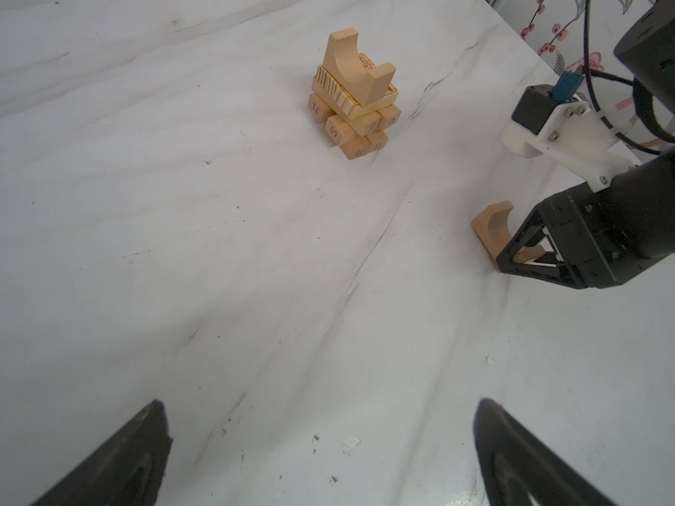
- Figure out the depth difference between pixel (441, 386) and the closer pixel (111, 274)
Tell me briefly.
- 35 mm behind.
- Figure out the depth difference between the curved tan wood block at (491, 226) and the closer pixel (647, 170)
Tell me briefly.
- 109 mm behind.
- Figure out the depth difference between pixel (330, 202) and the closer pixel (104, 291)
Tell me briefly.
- 88 mm behind.
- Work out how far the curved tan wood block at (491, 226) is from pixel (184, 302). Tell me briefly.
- Best guess: 284 mm.
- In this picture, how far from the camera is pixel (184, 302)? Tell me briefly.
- About 225 mm.
